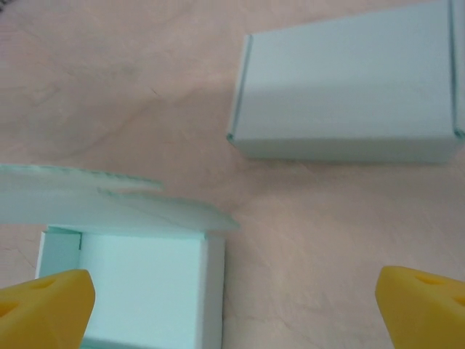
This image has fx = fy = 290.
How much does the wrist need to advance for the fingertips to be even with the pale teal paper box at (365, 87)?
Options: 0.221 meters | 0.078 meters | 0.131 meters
0.131 meters
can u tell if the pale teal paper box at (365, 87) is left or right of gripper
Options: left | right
right
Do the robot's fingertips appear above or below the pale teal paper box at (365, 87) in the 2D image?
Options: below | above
below
